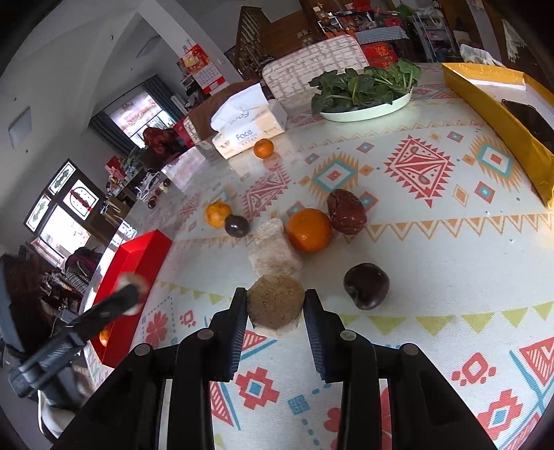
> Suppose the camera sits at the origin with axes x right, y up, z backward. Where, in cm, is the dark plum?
[5.2, -2.6, -10.7]
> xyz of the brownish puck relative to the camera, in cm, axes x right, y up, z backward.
[0.2, -3.3, -11.0]
